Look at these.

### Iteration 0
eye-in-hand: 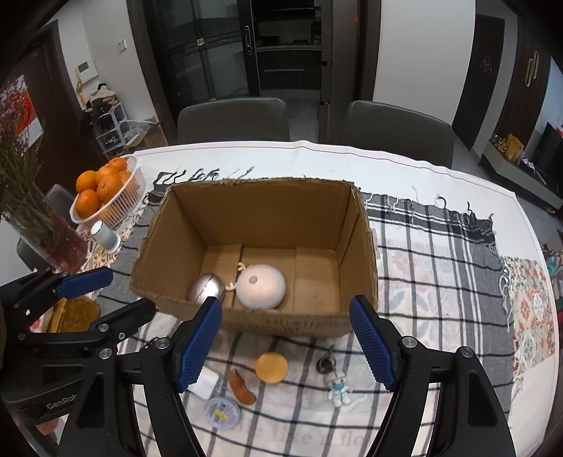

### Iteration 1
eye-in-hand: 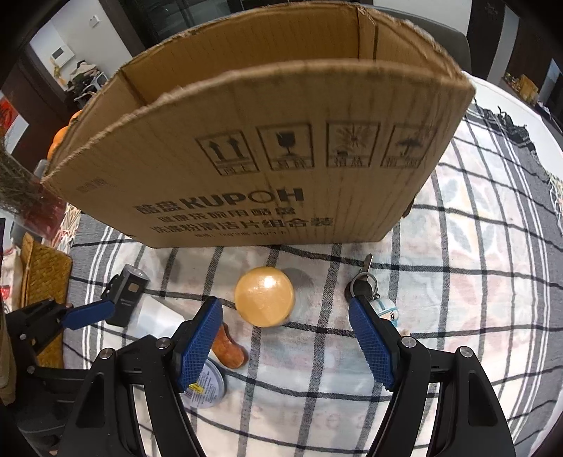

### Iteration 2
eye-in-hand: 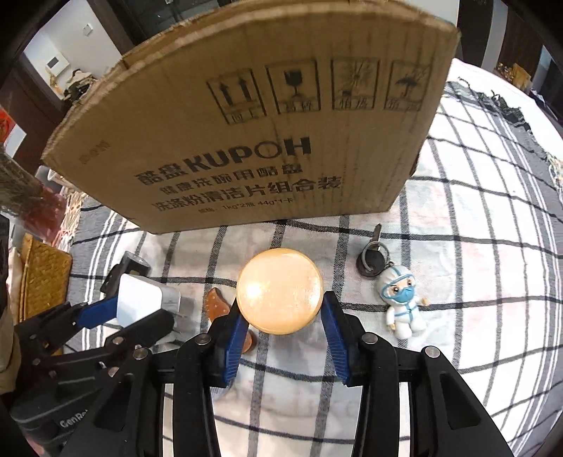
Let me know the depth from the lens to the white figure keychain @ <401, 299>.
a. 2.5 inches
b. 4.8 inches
b
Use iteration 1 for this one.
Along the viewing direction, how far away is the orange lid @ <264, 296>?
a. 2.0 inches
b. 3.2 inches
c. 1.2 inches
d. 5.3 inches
d
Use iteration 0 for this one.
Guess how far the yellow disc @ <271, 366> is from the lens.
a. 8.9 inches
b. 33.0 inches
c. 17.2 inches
a
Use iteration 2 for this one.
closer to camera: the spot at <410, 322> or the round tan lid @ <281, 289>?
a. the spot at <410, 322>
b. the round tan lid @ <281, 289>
b
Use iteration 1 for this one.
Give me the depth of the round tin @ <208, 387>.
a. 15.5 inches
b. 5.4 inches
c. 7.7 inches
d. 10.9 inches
b
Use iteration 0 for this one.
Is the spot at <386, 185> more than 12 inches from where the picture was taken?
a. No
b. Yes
b
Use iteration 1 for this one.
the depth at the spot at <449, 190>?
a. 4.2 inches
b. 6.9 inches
b
